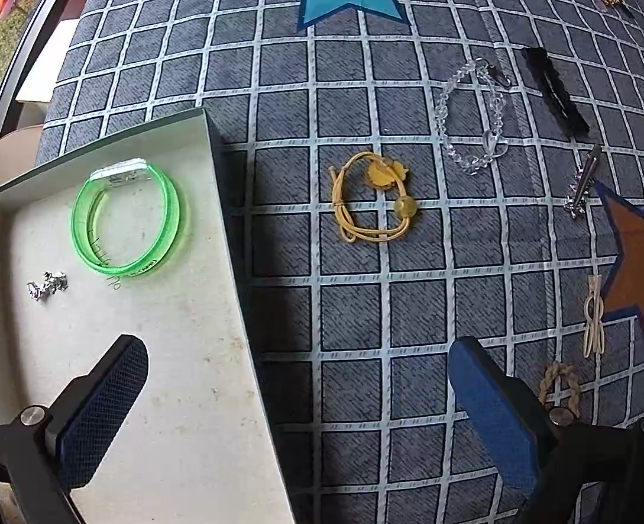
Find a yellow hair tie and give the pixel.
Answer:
[374, 199]

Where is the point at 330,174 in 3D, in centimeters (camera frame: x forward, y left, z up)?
(21.5, -0.5, 5.2)

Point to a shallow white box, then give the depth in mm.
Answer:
[199,433], 192 mm

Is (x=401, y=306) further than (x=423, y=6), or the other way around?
(x=423, y=6)

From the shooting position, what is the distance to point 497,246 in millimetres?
207

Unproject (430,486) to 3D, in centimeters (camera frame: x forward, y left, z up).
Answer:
(18.9, -6.9, -14.0)

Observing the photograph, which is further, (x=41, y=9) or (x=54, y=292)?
(x=41, y=9)

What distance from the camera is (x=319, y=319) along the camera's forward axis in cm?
20.5

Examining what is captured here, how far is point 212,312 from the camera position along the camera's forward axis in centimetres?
20.3

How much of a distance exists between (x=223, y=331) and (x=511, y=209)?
0.624 ft

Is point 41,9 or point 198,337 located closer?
point 198,337

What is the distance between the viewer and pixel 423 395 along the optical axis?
19.8 centimetres

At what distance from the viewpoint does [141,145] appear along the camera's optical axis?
0.201 meters

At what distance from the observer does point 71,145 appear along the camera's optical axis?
0.224m

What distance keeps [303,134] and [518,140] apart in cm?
14.9

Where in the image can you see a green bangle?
(128, 223)

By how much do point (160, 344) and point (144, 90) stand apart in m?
0.184

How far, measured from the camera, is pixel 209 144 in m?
0.183

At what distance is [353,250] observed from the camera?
20.9 centimetres

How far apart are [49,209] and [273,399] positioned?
0.209m
